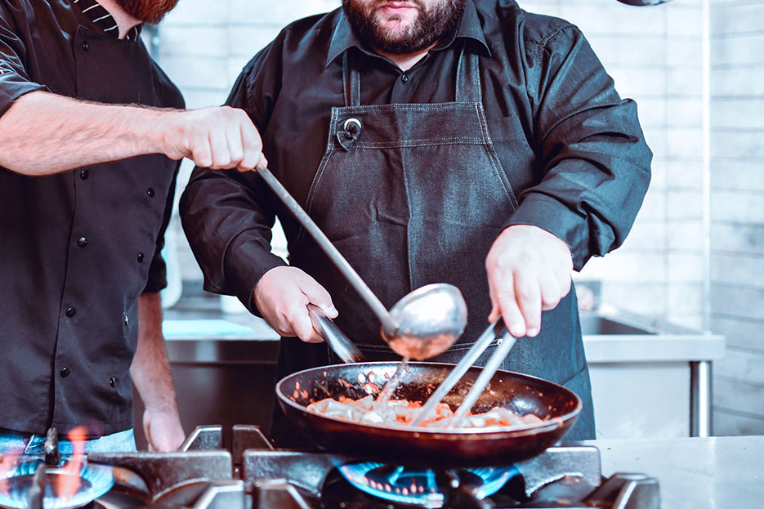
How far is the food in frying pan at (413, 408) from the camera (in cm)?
103.0
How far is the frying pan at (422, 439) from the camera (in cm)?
90.5
